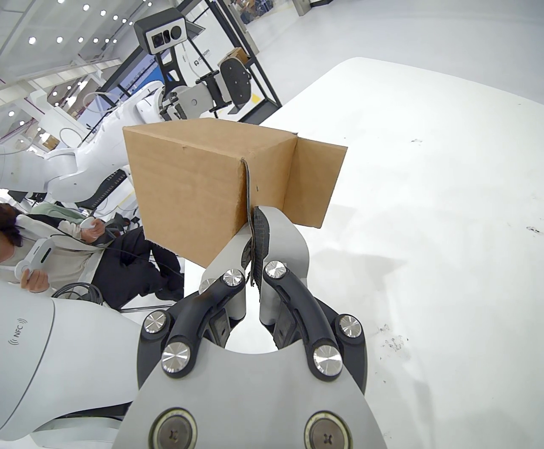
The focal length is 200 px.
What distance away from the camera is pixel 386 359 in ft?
0.584

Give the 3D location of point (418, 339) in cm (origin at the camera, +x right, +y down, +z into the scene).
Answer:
(14.3, 11.4, 17.3)

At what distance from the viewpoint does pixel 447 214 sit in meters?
0.212

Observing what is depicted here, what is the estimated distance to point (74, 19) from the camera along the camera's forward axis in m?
3.215

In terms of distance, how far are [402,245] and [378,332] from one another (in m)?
0.098

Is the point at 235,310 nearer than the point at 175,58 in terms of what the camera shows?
Yes

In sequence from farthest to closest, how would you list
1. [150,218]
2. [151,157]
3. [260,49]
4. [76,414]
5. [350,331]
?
[260,49], [76,414], [150,218], [151,157], [350,331]

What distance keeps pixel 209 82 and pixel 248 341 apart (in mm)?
371

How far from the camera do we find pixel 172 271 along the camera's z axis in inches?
40.07

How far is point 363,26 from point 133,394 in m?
3.286

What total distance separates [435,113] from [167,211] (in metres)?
0.387

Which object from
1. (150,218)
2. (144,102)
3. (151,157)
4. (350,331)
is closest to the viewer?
(350,331)

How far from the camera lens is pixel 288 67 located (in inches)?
97.46

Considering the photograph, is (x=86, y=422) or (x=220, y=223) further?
(x=86, y=422)

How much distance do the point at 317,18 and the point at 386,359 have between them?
4341mm

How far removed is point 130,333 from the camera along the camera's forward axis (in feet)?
1.259

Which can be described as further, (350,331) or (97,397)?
(97,397)

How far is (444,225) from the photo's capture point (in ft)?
0.685

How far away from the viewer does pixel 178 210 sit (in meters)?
0.128

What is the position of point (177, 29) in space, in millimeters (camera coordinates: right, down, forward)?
(-120, -260, 272)

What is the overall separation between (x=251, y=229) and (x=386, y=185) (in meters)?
0.243

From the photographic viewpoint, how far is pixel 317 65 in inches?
81.56

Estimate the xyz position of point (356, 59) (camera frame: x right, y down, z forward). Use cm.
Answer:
(24.2, -39.6, 49.7)
